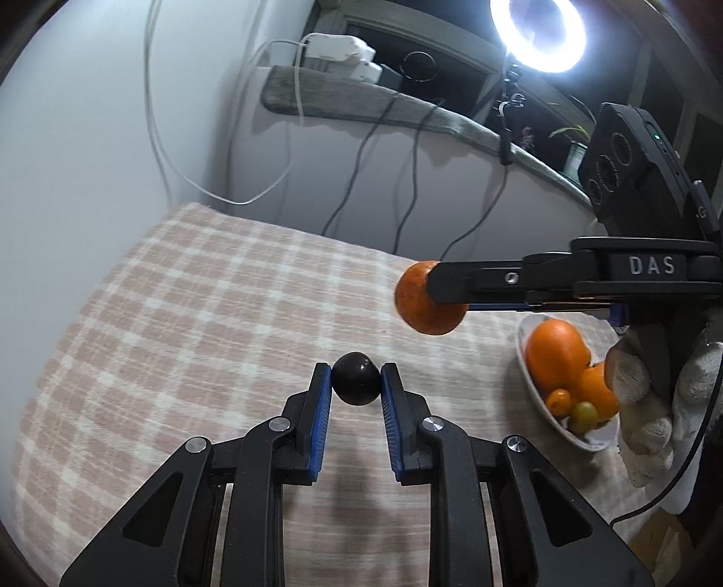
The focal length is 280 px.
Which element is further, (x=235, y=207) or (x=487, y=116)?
(x=487, y=116)

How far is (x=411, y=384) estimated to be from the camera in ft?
0.670

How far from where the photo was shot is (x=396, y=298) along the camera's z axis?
0.143 metres

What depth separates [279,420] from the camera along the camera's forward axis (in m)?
0.080

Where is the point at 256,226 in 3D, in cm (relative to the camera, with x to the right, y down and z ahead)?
(-11.5, -8.6, 29.9)

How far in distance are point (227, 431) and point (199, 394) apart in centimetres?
3.2

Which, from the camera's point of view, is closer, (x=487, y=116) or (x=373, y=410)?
(x=373, y=410)

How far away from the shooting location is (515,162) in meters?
0.402

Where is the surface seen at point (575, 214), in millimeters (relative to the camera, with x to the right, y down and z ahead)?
(491, -193, 455)

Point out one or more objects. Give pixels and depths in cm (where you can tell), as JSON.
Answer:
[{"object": "small dark round fruit", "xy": [356, 378], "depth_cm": 11.3}, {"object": "grey padded ledge", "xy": [361, 103], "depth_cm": 35.4}, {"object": "checked tablecloth", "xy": [180, 316], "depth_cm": 18.6}, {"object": "white bowl", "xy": [535, 401]}, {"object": "ring light", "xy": [537, 31]}]

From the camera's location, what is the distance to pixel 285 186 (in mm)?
458

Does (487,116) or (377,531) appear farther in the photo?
(487,116)

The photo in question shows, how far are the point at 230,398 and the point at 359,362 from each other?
0.318ft

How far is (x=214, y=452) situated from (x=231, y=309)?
6.22 inches

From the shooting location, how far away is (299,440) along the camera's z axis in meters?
0.073

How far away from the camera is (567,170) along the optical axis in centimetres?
48.9

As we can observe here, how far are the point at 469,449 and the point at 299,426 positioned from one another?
51 millimetres

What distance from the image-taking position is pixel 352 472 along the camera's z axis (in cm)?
14.2
